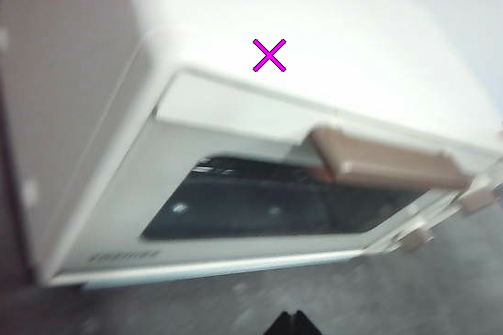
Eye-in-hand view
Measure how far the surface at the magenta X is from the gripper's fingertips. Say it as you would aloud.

Four inches.

